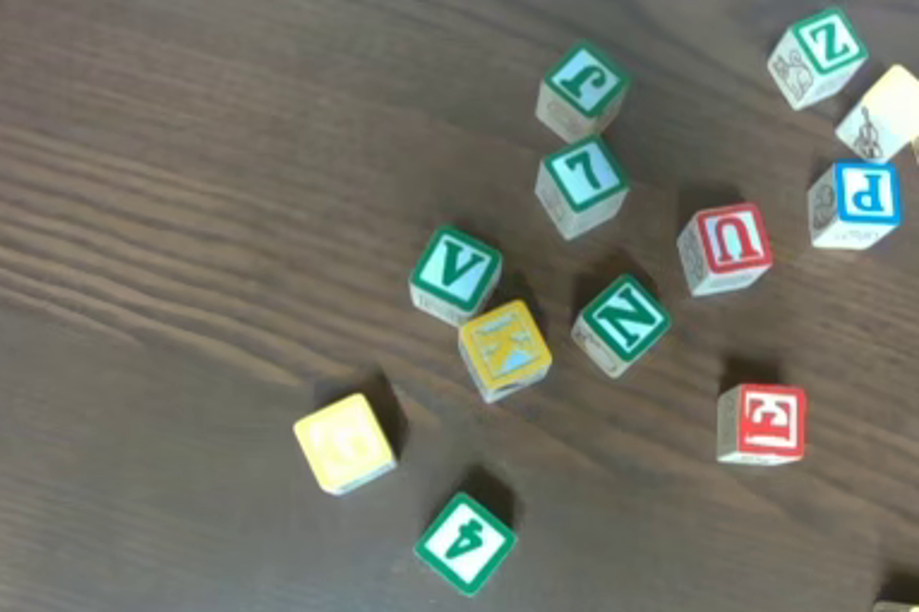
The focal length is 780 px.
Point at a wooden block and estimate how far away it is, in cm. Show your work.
Pixel: (584, 90)
Opposite edges: (553, 131), (611, 57)
Size in pixels = sqrt((611 - 553)**2 + (131 - 57)**2) = 94 px
Physical size ~ 4.1 cm
Distance from the camera = focal length * physical size / size in pixels = 780 * 4.1 / 94 = 34.0 cm
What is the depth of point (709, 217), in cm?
34.4
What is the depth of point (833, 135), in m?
0.393
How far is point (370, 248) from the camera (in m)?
0.355
